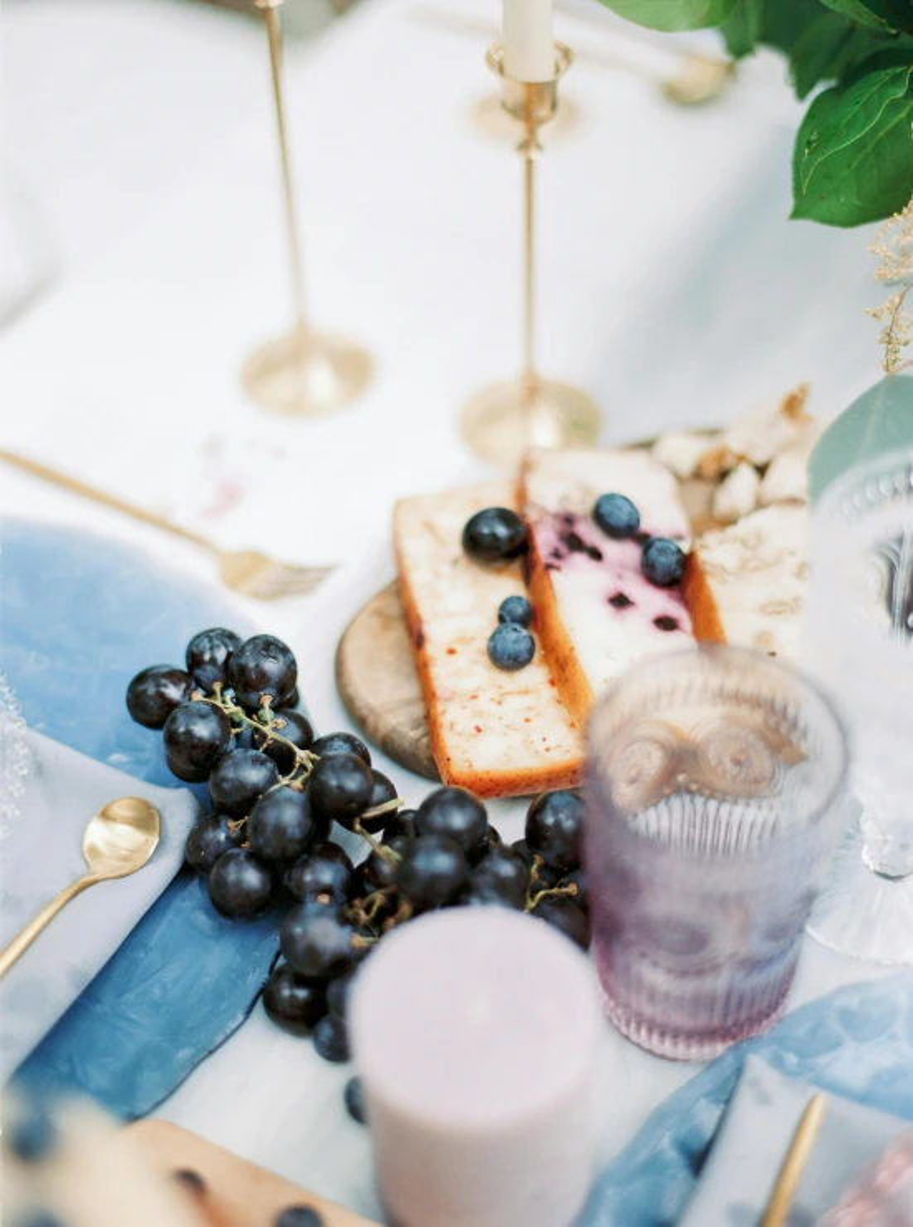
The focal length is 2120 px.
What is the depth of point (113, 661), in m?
0.805
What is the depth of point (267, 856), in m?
0.679
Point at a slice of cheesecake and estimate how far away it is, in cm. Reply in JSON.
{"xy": [458, 661], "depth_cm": 78.7}
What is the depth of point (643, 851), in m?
0.605
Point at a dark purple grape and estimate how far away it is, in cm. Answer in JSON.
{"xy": [555, 828], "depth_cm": 68.3}
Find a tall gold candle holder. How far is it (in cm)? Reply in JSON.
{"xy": [529, 391], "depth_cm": 93.7}
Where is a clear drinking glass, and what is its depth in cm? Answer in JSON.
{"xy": [706, 842], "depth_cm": 67.8}
